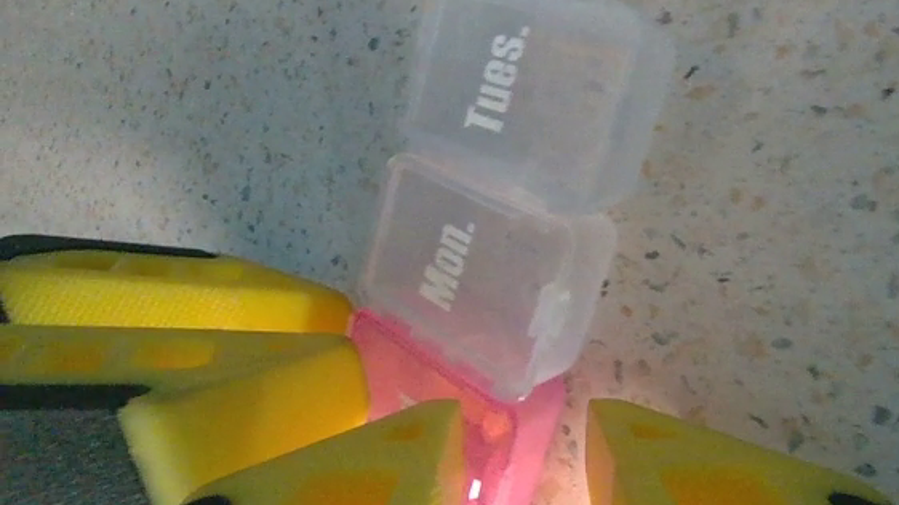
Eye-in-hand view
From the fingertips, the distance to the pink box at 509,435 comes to 0.3 cm.
